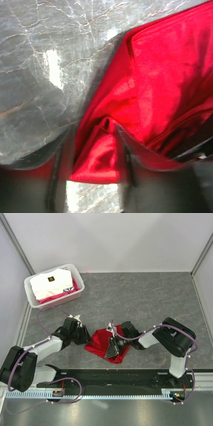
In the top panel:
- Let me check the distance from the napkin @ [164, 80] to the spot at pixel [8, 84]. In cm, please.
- ~15.8 centimeters
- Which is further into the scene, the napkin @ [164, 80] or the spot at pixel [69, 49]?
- the napkin @ [164, 80]
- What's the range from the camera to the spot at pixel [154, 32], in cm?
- ~16.8 centimeters
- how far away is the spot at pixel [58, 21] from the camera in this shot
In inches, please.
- ~4.6 inches
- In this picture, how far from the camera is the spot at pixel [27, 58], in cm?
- ~11.4 centimeters
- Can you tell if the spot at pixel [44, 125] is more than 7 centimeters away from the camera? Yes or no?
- yes
